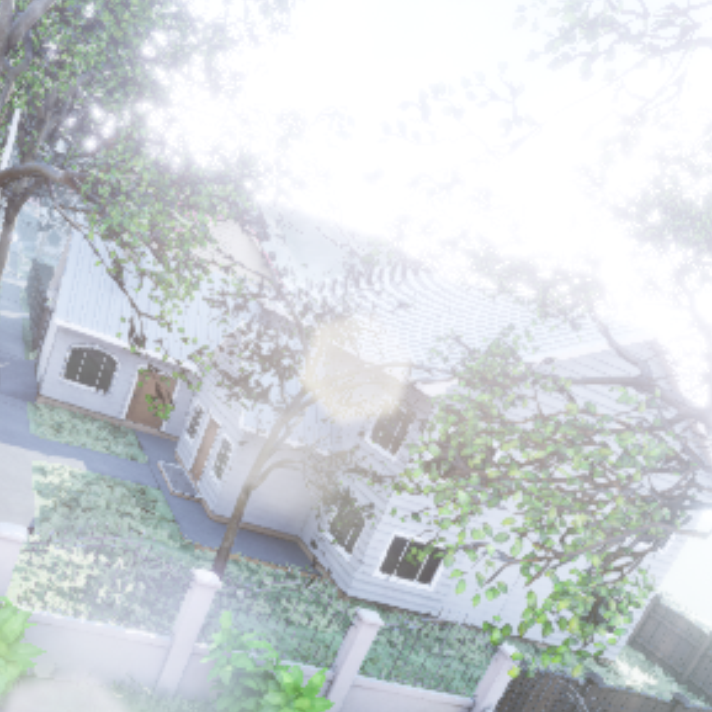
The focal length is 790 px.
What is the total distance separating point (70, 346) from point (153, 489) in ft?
24.9

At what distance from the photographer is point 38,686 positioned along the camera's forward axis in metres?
11.5

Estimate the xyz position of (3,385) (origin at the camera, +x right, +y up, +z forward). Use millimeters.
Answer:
(-13195, -1069, 28319)

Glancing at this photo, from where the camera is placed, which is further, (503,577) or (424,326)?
(424,326)

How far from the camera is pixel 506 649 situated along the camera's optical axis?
15.4 meters

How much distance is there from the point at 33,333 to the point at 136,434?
549 inches

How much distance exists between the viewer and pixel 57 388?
28.2 m

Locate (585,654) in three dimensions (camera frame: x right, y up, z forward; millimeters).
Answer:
(2237, -2962, 7756)

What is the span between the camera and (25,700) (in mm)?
11089

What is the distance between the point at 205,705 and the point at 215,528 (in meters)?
9.44

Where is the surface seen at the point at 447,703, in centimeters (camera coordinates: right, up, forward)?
(185, -698, 1522)

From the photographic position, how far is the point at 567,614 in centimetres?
2382

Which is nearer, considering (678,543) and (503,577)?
(503,577)

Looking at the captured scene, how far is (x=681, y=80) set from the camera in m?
9.10

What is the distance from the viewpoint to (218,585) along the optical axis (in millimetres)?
12524

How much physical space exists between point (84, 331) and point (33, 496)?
9.73 metres

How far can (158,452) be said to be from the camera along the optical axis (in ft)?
91.5

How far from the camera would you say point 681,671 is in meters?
26.3

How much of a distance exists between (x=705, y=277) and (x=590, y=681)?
27.1 metres

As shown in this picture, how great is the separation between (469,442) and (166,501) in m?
12.6
